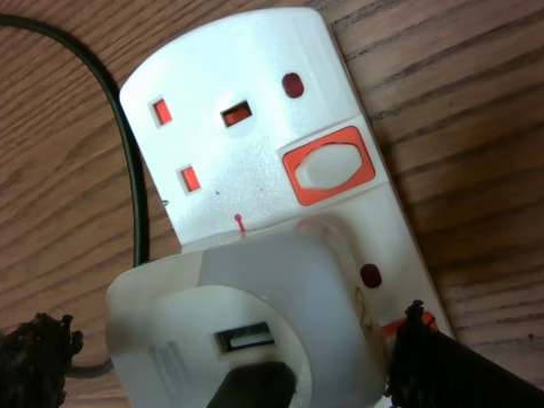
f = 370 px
From where this photo was taken, how far away is the red switch at <398, 329>?

100 millimeters.

Let me know the depth of the socket at <249, 125>.

100 millimeters.

What distance is the white adapter at <239, 312> from the camera at?

75 millimeters.

how far away is the red switch at <398, 329> from the white adapter at <239, 312>

48 millimeters.

